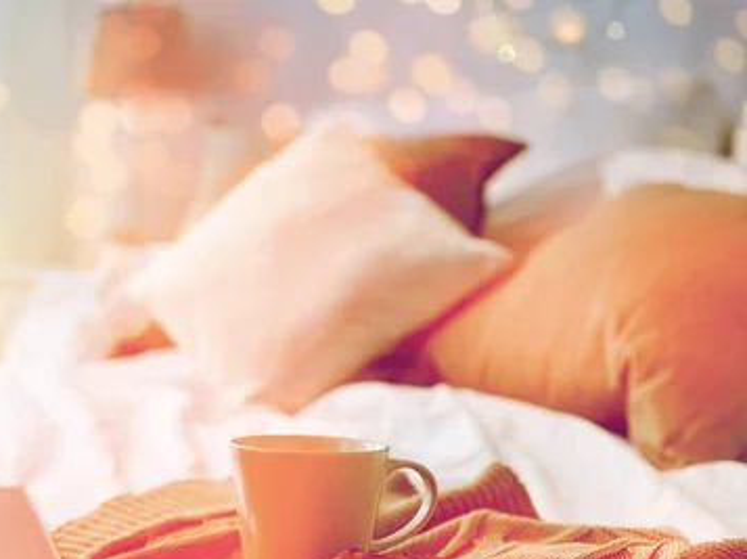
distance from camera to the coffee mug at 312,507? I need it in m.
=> 1.08
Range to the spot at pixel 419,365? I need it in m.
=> 2.00
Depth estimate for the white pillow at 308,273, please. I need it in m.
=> 2.01
